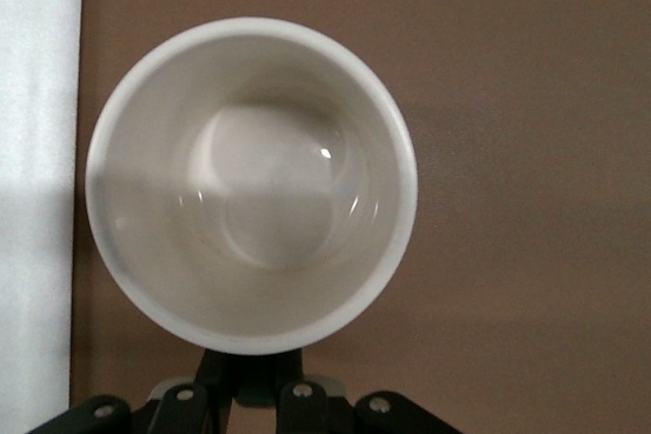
| depth of the white mug | 20.4 cm. |
| the white mug physical width | 9.4 cm. |
